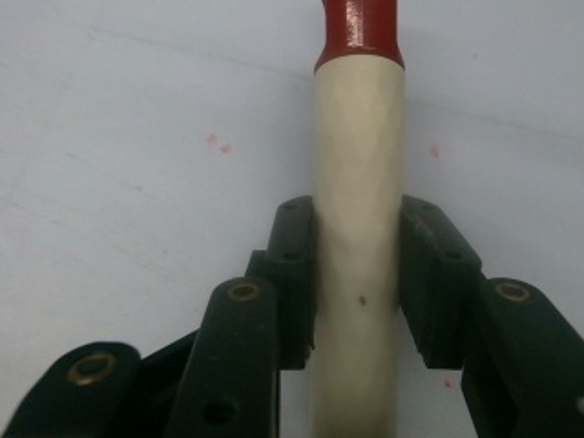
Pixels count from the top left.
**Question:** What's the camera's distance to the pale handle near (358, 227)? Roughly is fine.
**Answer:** 9 centimetres

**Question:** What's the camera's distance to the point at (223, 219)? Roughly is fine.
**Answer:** 14 centimetres

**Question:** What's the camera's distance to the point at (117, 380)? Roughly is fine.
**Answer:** 6 centimetres

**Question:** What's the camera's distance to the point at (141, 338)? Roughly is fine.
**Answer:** 13 centimetres

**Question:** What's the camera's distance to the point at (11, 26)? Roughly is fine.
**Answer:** 17 centimetres

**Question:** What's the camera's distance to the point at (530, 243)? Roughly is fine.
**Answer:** 12 centimetres

